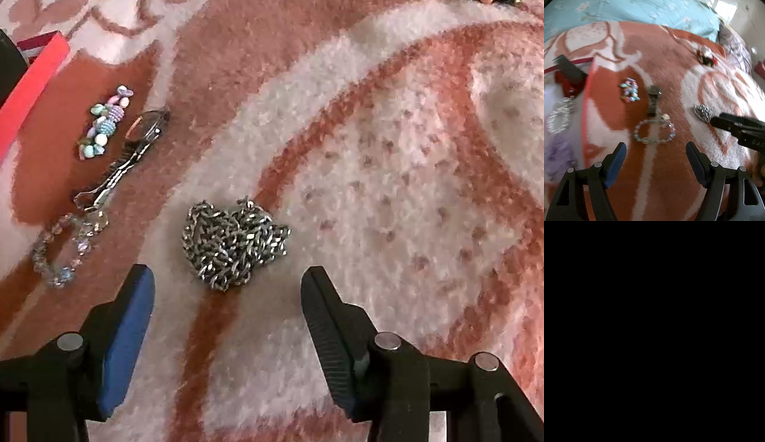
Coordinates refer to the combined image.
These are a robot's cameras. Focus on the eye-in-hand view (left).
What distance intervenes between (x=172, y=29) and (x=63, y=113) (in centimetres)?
12.4

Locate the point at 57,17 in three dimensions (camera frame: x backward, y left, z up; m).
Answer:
(-0.328, 0.260, 0.249)

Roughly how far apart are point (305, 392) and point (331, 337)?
35 millimetres

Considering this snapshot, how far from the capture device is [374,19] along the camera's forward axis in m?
0.205

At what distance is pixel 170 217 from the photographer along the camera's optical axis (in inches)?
6.60

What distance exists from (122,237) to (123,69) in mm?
183

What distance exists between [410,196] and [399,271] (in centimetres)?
3.5

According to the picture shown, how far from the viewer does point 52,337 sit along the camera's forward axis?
14.3cm

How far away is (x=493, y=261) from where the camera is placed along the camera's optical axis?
114 millimetres

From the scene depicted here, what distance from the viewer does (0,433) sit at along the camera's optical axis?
1.95 inches

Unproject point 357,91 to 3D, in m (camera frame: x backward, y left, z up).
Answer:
(-0.180, -0.048, 0.069)

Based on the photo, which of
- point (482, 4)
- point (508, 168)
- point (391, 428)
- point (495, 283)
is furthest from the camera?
point (482, 4)

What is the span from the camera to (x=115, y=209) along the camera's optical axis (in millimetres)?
184

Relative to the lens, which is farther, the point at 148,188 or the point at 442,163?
the point at 148,188

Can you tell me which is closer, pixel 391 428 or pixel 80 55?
pixel 391 428

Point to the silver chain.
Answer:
(233, 243)

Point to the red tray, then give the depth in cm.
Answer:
[7,126], 23.3 cm

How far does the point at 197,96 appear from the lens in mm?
217

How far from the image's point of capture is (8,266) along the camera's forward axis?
191 mm
